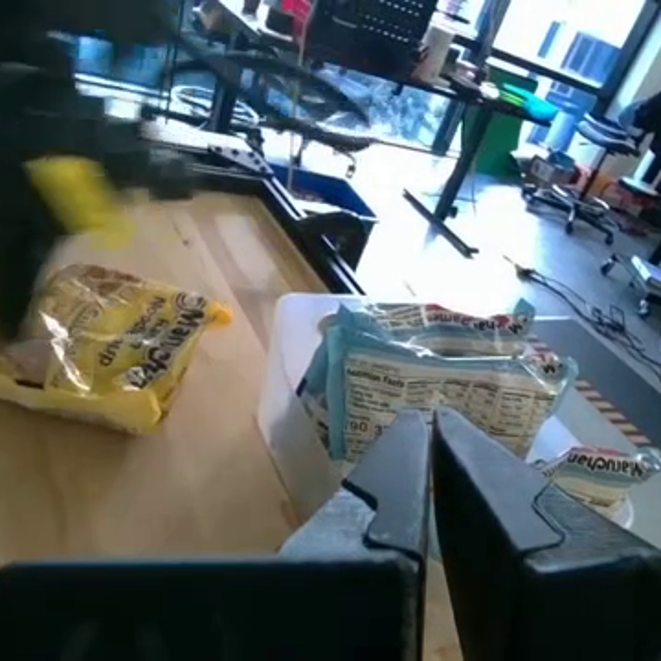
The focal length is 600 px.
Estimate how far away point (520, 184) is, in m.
4.769
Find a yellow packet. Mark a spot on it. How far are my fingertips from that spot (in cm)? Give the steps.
Where the fingertips would meet: pixel (438, 433), depth ≈ 10.9 cm
Yellow packet: pixel (83, 344), depth ≈ 31.0 cm
Ahead = object depth - fingertip depth = 31.0 - 10.9 = 20.1 cm
Right of the fingertips ≈ -16.6 cm
Down from the fingertips ≈ -1.2 cm
Distance = √(ahead² + right² + down²) = √(20.1² + (-16.6)² + (-1.2)²) = 26.1 cm
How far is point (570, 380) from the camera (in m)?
0.334
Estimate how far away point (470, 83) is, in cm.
273.7
